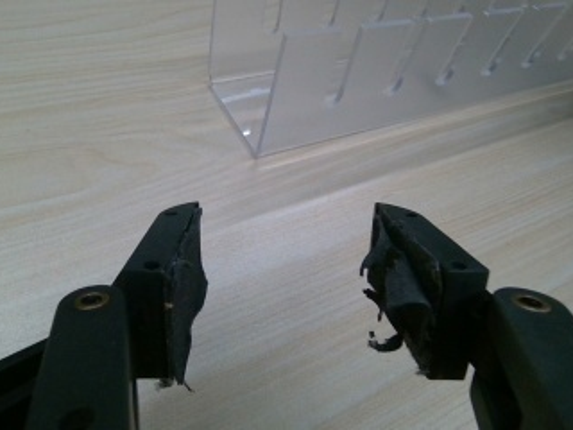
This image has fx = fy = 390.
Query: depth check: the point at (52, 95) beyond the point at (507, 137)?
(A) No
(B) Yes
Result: A
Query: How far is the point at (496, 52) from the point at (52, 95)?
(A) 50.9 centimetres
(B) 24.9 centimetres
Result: B
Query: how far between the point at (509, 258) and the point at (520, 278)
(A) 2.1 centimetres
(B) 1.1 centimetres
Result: B
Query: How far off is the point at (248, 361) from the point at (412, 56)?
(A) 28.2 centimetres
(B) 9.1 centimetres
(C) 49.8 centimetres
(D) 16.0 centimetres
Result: D
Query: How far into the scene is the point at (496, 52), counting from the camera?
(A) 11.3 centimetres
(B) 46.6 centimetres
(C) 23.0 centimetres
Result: C
